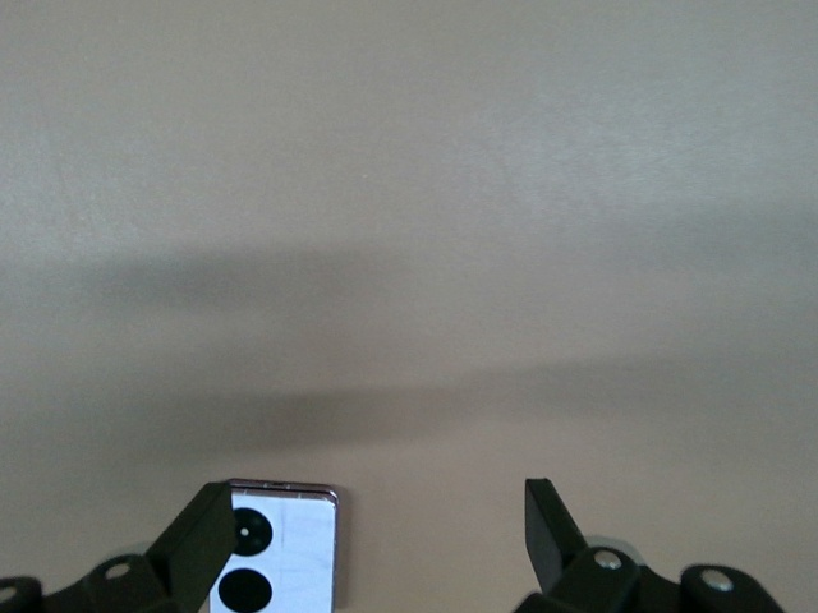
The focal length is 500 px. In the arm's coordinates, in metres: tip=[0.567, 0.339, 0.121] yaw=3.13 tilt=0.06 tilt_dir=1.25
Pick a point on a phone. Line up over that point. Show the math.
Phone: pixel (284, 548)
Going straight down, the gripper lands at: (394, 378)
Error right in the image ≈ -0.064 m
Error up in the image ≈ -0.097 m
Image right, in the arm's axes = (cos(yaw), sin(yaw)) = (cos(3.13), sin(3.13)) = (-1.000, 0.012)
Image up, in the arm's axes = (-sin(yaw), cos(yaw)) = (-0.012, -1.000)
Move = error right * image right + error up * image up = -0.064 * (-1.000, 0.012) + (-0.097) * (-0.012, -1.000) = (0.065, 0.096) m
Goal = tip + move = (0.567, 0.339) + (0.065, 0.096) = (0.632, 0.435) m
Length of the move = sqrt(0.065^2 + 0.096^2) = 0.116 m
Already lined up (within 0.02 m)? 0.116 >= 0.02, so no
